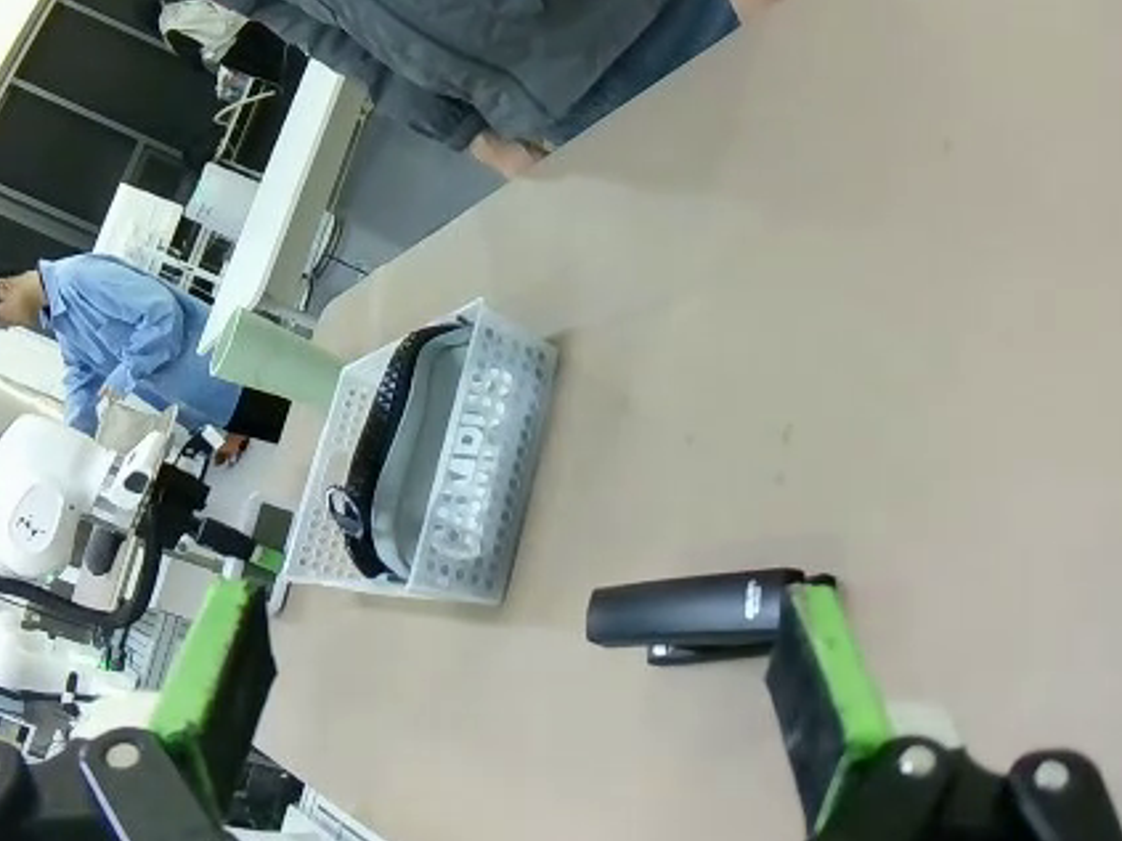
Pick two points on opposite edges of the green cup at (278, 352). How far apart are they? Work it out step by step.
True size ≈ 7.4 cm
Edges: (266, 391), (286, 330)
Size in the image = √((286 - 266)² + (391 - 330)²) = 64 px
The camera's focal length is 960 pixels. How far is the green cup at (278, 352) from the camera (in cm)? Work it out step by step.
Depth = focal length · true size / size in the image = 960 · 7.4 / 64 = 111.0 cm
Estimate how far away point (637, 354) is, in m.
0.606
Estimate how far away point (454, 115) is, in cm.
92.1
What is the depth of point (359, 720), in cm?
75.3
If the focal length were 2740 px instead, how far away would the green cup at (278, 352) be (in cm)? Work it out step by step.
Depth = focal length · true size / size in the image = 2740 · 7.4 / 64 = 316.8 cm
